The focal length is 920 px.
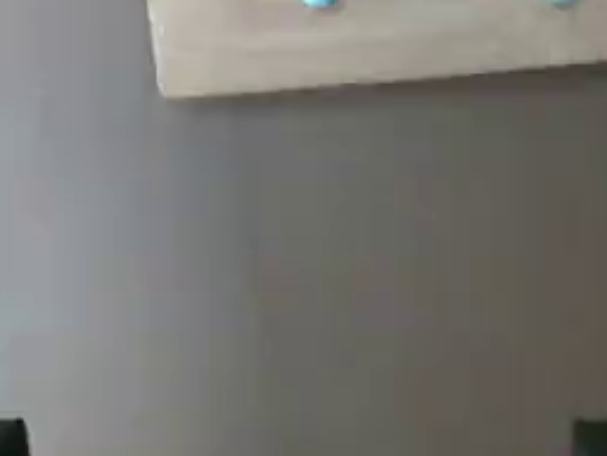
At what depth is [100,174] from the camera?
23.14 inches

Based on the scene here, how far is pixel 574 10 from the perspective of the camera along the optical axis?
1.723 ft

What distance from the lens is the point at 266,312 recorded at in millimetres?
607

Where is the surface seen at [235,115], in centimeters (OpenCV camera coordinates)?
(-4.1, -7.1, 56.9)

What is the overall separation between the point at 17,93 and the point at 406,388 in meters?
0.31

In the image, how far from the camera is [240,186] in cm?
58.3

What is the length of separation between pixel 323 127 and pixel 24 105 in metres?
0.19

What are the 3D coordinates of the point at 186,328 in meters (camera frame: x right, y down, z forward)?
(-0.075, 0.063, 0.615)

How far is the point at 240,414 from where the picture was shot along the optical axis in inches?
24.80

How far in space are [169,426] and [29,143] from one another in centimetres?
20.8

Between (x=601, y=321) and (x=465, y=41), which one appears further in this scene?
(x=601, y=321)

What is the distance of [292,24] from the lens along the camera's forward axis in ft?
1.77

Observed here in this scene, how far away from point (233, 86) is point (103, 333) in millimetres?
188

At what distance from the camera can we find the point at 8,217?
0.60m

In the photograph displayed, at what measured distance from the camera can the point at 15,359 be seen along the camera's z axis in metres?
0.63

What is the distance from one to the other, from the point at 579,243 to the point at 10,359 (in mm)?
378

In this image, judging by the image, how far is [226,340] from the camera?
61.5 cm

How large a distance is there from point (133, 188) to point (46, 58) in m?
0.10

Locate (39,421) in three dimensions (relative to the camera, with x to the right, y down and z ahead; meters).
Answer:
(-0.175, 0.126, 0.644)
